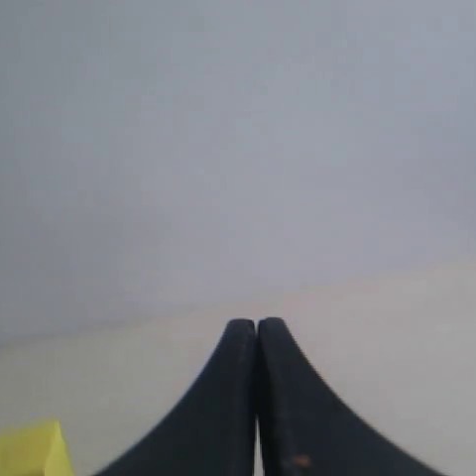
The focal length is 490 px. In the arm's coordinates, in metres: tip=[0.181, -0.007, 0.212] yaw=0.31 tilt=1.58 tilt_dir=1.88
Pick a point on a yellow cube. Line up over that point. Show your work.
Yellow cube: pixel (35, 450)
Where the gripper would land: below the image
Gap right in the image: about -0.203 m
Gap up in the image: about 0.212 m
Image right, in the arm's axes = (cos(yaw), sin(yaw)) = (cos(0.31), sin(0.31)) = (0.952, 0.305)
Image up, in the arm's axes = (-sin(yaw), cos(yaw)) = (-0.305, 0.952)
Move = gap right * image right + gap up * image up = -0.203 * (0.952, 0.305) + 0.212 * (-0.305, 0.952) = (-0.258, 0.140) m
New position = tip + move = (0.181, -0.007) + (-0.258, 0.140) = (-0.077, 0.133) m
Length of the move = sqrt((-0.258)^2 + 0.140^2) = 0.294 m
Lined up to begin with (within 0.02 m)? 0.294 >= 0.02, so no
